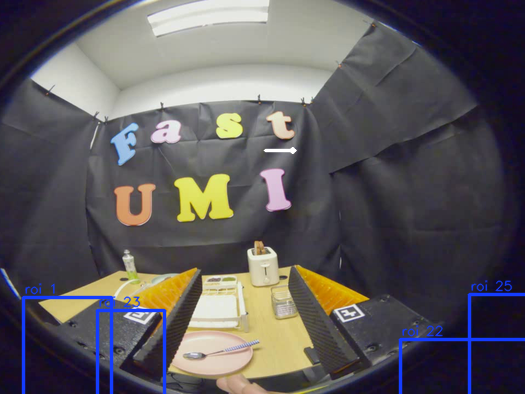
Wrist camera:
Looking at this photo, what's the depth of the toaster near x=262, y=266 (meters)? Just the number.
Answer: 0.684
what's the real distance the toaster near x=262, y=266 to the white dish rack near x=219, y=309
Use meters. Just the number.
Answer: 0.285
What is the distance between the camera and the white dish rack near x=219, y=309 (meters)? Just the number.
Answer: 0.453
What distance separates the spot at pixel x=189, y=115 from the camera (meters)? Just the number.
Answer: 1.096
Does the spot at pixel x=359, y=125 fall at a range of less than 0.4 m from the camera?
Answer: no
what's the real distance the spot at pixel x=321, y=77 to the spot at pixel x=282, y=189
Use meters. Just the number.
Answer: 1.669
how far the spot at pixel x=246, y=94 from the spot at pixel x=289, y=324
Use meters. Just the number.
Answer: 1.700
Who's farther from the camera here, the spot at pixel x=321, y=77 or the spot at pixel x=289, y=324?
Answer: spot at pixel x=321, y=77
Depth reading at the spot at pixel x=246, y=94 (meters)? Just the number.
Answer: 1.272
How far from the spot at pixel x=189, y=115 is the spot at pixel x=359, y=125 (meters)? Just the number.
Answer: 1.145
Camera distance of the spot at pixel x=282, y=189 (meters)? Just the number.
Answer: 1.130
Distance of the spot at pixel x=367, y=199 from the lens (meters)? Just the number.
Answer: 0.865
